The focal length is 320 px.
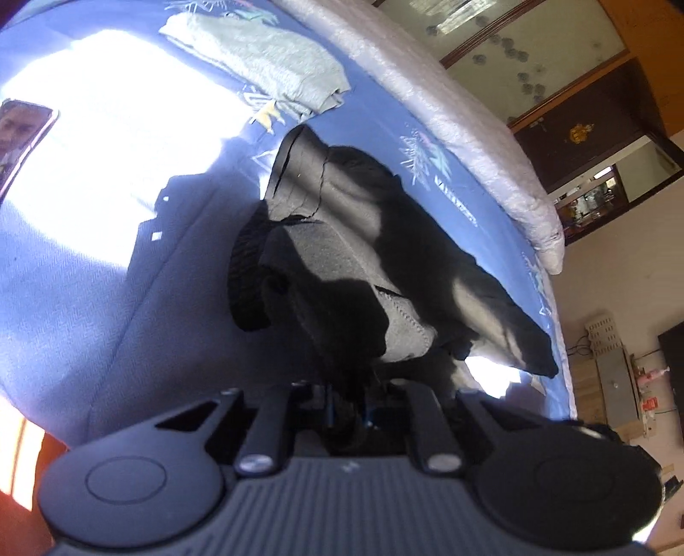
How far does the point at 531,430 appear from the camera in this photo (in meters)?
0.07

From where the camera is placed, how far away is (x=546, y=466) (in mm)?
51

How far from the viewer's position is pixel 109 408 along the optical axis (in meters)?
0.14

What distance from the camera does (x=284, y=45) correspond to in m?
0.39

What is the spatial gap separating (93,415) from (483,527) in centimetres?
19.4

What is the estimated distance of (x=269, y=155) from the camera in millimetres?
326

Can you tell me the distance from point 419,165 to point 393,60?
0.42m

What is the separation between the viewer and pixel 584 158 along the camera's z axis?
83.46 inches

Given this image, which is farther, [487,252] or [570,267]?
[570,267]

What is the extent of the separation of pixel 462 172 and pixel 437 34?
1521 mm

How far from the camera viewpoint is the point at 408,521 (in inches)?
1.70

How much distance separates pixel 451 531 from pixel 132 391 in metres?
0.18

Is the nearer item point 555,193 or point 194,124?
point 194,124

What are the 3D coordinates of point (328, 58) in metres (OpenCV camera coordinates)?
(-0.037, -0.397, 0.431)

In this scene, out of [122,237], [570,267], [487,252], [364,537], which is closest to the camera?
[364,537]

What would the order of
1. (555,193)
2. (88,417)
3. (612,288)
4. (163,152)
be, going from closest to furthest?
(88,417) → (163,152) → (612,288) → (555,193)

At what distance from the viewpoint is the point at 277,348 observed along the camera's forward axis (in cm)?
23.6

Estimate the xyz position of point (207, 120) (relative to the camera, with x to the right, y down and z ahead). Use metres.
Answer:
(-0.153, -0.186, 0.282)

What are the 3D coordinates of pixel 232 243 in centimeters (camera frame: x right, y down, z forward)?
(-9.7, -4.2, 24.9)

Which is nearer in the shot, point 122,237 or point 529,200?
point 122,237

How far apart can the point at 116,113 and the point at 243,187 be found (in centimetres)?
16.0

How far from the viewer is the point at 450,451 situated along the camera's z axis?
0.06 meters

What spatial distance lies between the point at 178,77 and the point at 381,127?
1.390 feet
